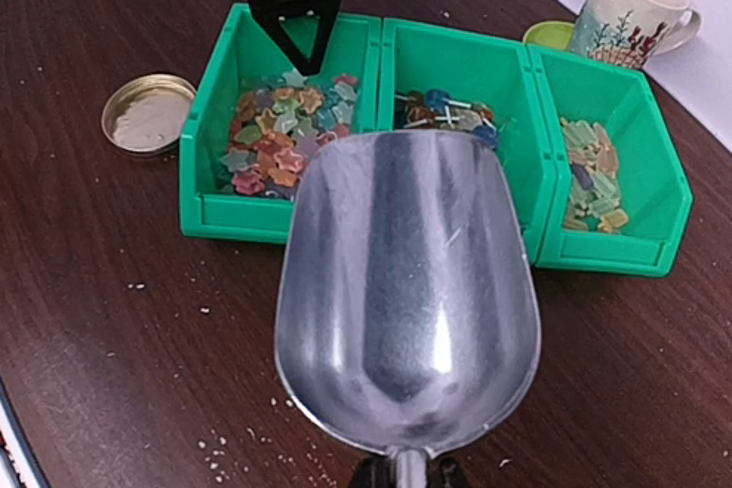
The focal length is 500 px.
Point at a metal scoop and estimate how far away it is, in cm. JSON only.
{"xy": [409, 316], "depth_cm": 12.3}
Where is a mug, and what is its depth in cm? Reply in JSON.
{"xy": [633, 12], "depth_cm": 38.7}
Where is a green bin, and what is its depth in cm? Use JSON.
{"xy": [243, 55], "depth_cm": 38.5}
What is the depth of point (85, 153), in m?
0.355
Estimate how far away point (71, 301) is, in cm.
29.2
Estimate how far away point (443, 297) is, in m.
0.125
